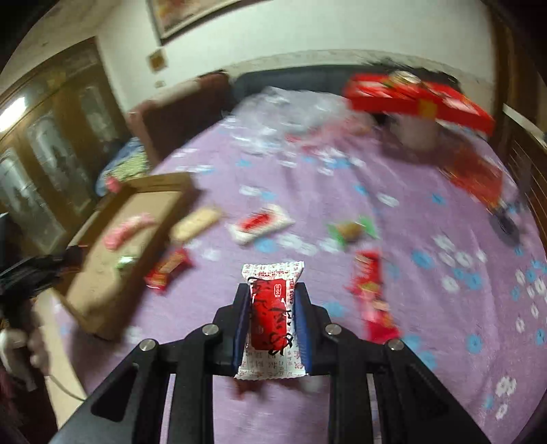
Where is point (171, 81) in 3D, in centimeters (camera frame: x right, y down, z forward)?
(-112.4, -175.3, 171.8)

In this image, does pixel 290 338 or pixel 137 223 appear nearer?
pixel 290 338

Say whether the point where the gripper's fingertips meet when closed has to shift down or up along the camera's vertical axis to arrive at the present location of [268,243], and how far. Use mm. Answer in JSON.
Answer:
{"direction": "up", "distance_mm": 27}

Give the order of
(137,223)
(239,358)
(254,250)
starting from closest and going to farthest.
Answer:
(239,358) → (254,250) → (137,223)

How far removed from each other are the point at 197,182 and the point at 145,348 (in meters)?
0.364

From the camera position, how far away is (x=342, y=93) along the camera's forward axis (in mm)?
1101

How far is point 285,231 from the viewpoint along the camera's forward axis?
0.257m

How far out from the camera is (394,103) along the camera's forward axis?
0.225 metres

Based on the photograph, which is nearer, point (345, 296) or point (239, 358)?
point (239, 358)

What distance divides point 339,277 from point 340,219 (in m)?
0.080

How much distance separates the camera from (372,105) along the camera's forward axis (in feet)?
0.804

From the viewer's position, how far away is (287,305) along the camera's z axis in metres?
0.112

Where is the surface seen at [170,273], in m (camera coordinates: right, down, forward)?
(-0.122, 0.047, 0.235)

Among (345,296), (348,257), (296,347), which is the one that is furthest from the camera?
(348,257)

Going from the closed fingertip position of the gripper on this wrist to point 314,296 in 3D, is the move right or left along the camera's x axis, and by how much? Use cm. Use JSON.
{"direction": "right", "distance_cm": 4.2}

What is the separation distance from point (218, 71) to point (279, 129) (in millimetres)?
1746

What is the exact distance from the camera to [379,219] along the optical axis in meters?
0.238

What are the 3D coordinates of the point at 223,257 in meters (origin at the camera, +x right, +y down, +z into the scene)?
(-0.056, 0.026, 0.250)

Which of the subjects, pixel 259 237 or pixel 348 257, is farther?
pixel 259 237

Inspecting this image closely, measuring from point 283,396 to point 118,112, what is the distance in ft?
12.007

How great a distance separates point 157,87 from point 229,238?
2732 mm

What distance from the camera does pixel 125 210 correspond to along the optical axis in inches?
14.52

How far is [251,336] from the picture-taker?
0.102 metres

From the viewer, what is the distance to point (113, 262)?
270 mm

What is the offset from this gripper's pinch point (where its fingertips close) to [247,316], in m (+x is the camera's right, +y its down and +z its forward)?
(-0.012, 0.003, -0.033)

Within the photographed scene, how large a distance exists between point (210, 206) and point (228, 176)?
82mm

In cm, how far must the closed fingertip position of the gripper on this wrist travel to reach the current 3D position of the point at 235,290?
9.7
